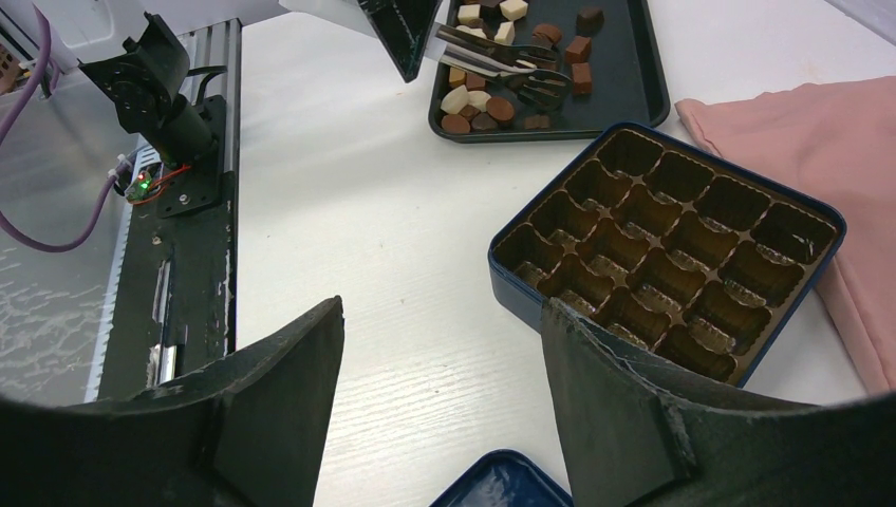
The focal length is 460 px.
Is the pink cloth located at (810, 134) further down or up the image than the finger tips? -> up
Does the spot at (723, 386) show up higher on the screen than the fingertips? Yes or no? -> no
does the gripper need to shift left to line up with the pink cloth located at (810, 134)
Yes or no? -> no
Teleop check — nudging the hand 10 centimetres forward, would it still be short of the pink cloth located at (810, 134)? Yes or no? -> yes
